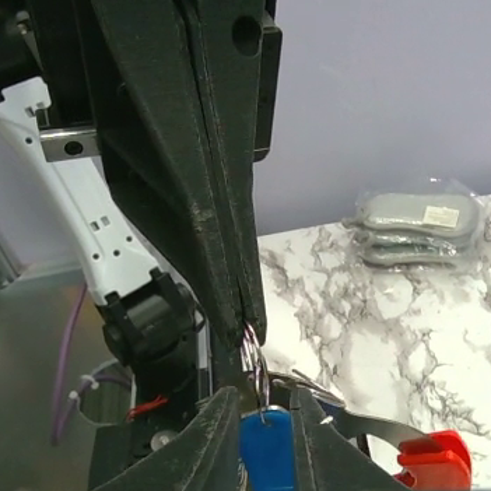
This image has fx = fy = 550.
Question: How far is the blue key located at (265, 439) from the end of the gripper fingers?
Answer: roughly 0.4 inches

